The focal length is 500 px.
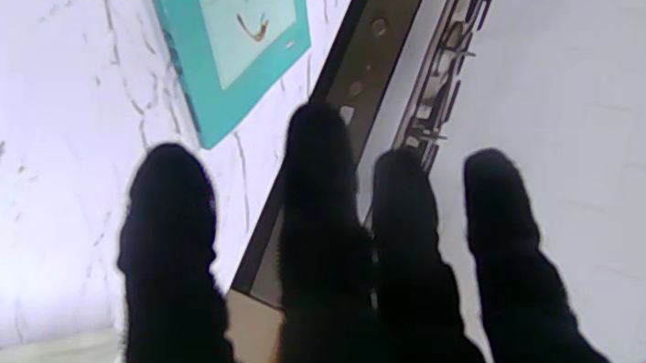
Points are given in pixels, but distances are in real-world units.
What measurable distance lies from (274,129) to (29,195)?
26.8cm

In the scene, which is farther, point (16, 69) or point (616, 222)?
point (616, 222)

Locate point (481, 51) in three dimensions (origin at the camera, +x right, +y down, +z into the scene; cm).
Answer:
(21.8, -17.8, 66.1)

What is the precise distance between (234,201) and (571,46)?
19.04 inches

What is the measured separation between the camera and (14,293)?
0.27 meters

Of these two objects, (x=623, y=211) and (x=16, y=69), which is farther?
(x=623, y=211)

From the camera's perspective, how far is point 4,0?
0.713 feet

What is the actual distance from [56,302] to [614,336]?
517 mm

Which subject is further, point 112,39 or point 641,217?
point 641,217

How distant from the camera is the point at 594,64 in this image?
24.13 inches

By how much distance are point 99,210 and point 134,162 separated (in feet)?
0.12

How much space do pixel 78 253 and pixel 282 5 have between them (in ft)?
0.83

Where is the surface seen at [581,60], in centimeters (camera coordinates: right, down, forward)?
(34.0, -15.9, 61.9)

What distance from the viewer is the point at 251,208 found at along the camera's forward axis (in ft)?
1.66

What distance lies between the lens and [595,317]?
0.52 meters

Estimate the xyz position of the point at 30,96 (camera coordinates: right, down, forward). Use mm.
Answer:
(-133, -39, 242)

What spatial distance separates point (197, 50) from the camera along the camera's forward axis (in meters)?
0.34

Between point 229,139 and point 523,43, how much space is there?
1.457 feet

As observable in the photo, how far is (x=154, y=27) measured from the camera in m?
0.30

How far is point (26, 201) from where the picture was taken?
257 mm

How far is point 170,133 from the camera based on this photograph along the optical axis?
13.65 inches
